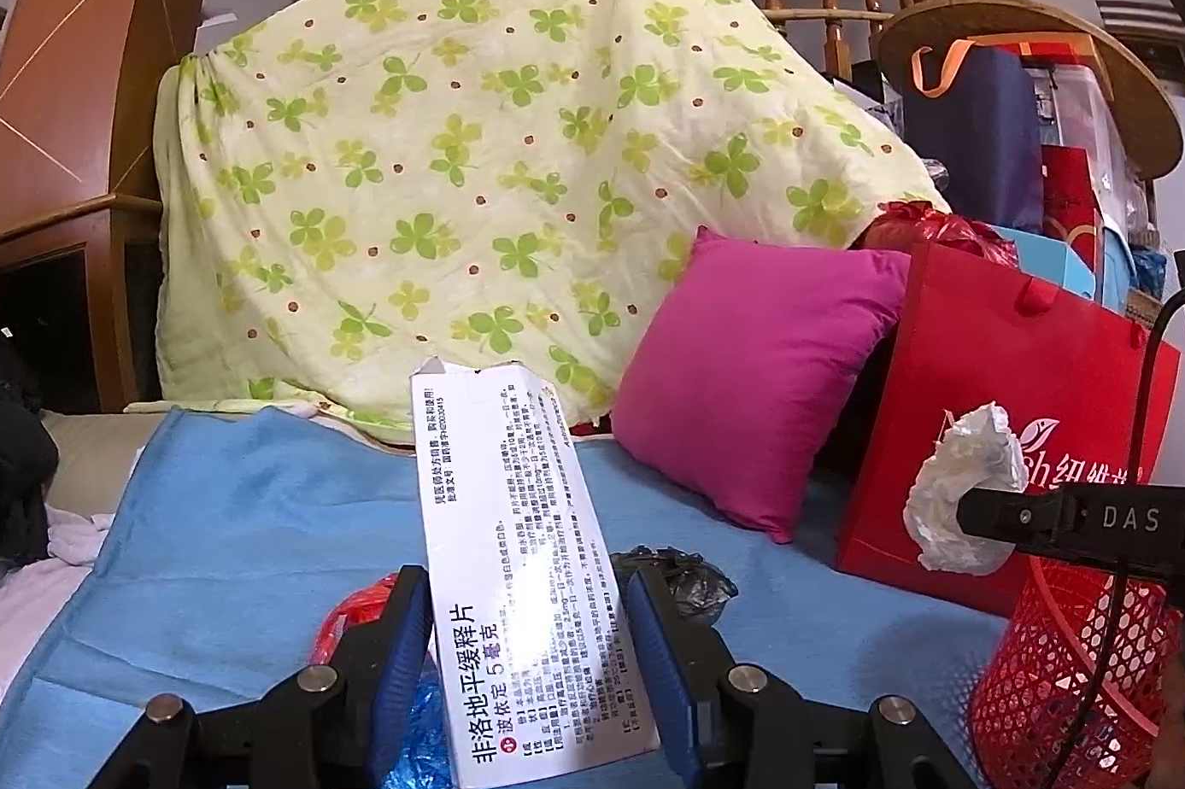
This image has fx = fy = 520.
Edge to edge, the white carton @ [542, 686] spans 4 cm.
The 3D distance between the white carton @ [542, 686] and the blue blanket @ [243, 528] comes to 52 cm.
